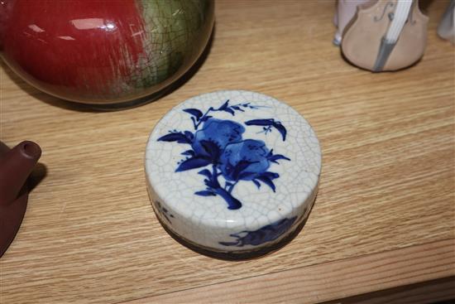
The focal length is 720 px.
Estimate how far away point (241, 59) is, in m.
0.646
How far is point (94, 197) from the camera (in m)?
0.546
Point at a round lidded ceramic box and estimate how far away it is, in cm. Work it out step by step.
Location: (232, 173)
Edge pixels: (146, 175), (320, 170)
Size in the image = sqrt((320 - 146)**2 + (175 - 170)**2) = 174 px
Real size ~ 12.0 cm
Distance from the camera = focal length * real size / size in the image = 720 * 12.0 / 174 = 49.7 cm
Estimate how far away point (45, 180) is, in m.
0.555
